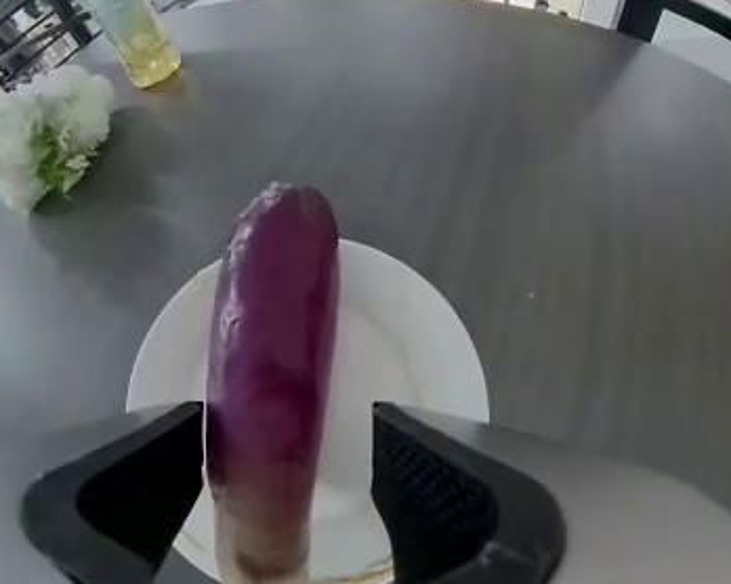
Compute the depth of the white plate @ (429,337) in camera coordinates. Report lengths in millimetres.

137 millimetres

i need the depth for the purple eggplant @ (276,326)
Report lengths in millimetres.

83 millimetres

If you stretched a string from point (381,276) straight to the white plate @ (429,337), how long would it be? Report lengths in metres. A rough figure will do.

0.03 metres

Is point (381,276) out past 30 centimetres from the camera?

No

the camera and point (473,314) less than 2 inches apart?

No

